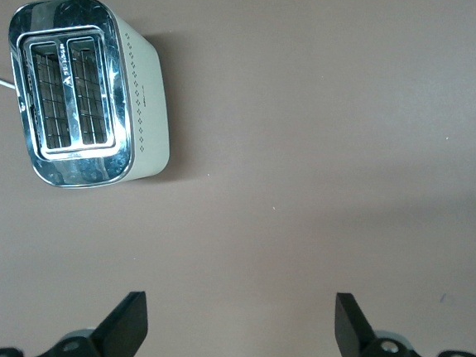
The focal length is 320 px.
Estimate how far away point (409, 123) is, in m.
0.582
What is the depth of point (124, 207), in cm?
62.9
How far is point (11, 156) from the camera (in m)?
0.628
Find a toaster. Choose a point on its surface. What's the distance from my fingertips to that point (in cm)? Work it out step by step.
Where the fingertips would meet: at (240, 312), depth: about 16.4 cm
Toaster: at (88, 77), depth: about 46.2 cm
Ahead = object depth - fingertip depth = 46.2 - 16.4 = 29.8 cm
Right of the fingertips: about -24.1 cm
Down from the fingertips: about -22.7 cm
Total distance = sqrt(ahead^2 + right^2 + down^2) = sqrt(29.8^2 + (-24.1)^2 + (-22.7)^2) = 44.5 cm
